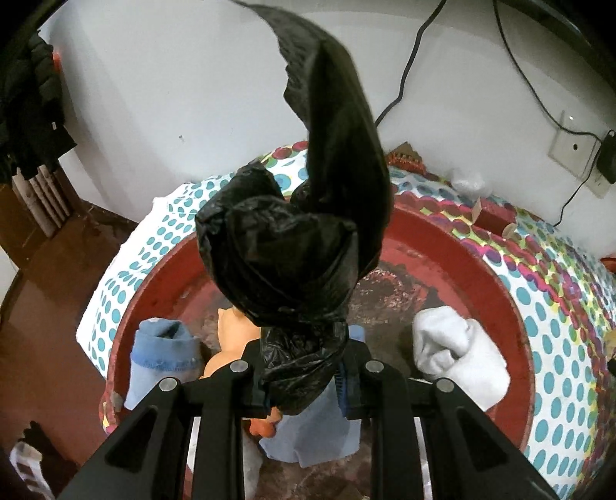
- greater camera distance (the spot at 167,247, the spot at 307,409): the spot at 167,247
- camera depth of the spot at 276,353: 3 inches
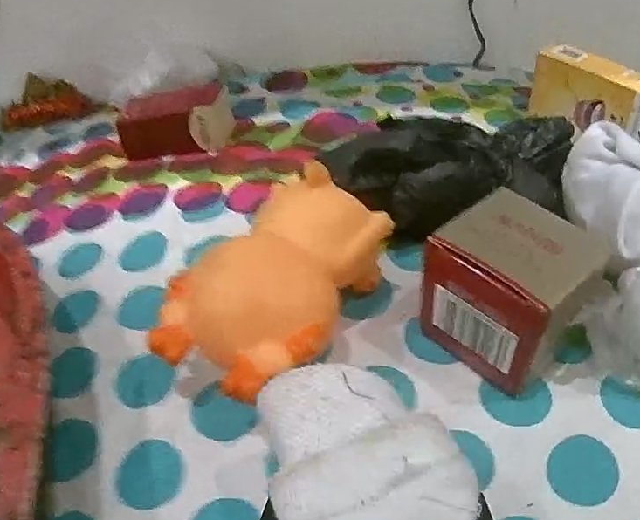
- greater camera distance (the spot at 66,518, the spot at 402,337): the spot at 402,337
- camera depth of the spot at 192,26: 14 inches
